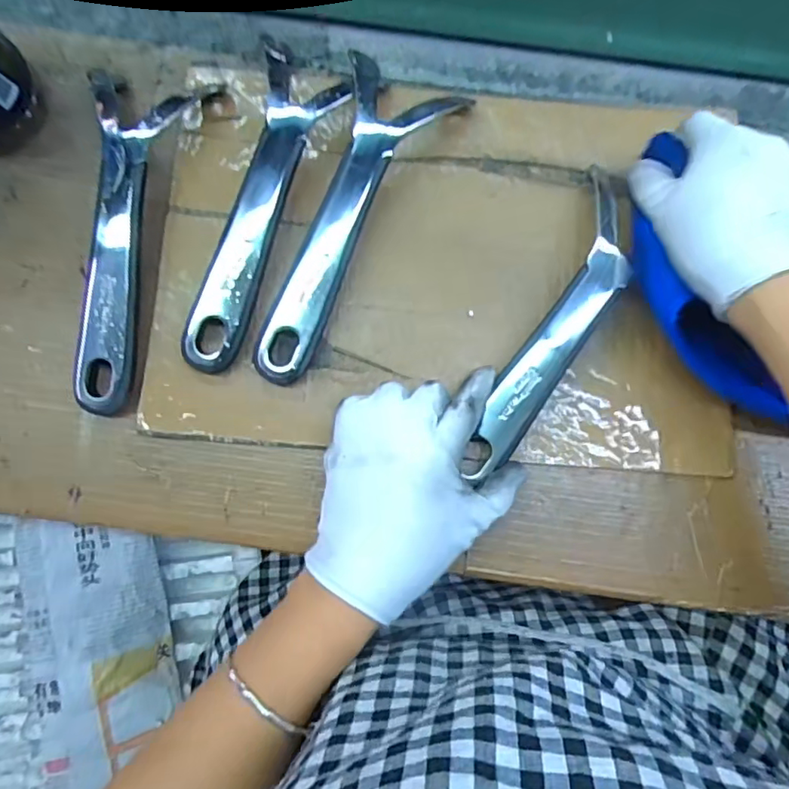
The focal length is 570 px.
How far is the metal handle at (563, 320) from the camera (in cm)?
34.3
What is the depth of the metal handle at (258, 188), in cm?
35.2
